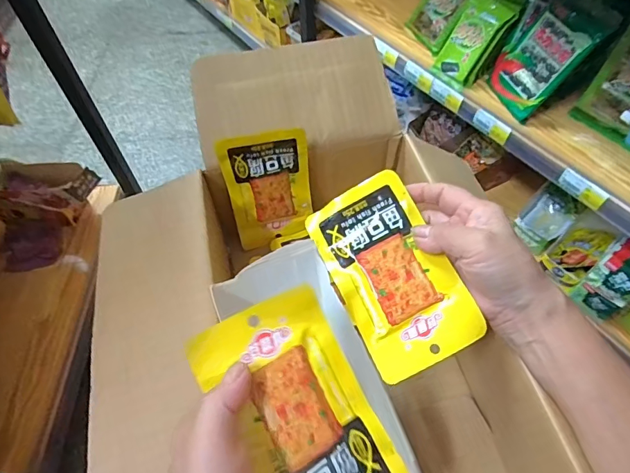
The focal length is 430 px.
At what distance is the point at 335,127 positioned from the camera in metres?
0.451

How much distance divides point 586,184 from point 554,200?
0.235 meters

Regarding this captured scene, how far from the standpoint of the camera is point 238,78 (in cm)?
43.4

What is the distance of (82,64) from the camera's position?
1.519 metres

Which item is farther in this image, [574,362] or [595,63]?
[595,63]

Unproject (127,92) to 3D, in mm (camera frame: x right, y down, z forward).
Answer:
(-615, -472, 1432)

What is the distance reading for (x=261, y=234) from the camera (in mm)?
505

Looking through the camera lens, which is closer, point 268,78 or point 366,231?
point 366,231

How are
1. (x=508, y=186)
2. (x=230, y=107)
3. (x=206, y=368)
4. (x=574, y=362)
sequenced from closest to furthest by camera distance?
(x=206, y=368) < (x=574, y=362) < (x=230, y=107) < (x=508, y=186)

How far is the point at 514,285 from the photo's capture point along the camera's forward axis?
0.292 meters

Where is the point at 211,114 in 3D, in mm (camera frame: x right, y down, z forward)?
(-102, -121, 429)

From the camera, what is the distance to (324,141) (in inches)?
17.75

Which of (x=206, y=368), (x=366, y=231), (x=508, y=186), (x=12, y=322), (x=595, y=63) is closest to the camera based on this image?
(x=206, y=368)

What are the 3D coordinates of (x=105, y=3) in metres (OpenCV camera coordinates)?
(-0.831, -0.922, 1.734)

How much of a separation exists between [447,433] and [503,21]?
2.348 feet

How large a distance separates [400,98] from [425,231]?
78.4cm

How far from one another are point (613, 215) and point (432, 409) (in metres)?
0.505

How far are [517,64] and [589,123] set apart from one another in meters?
0.171

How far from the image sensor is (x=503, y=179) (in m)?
0.981

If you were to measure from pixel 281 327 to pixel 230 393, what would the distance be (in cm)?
5.5

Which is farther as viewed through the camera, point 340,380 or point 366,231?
point 366,231

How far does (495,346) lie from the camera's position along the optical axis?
13.78 inches

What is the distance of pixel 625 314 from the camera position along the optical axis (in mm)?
819
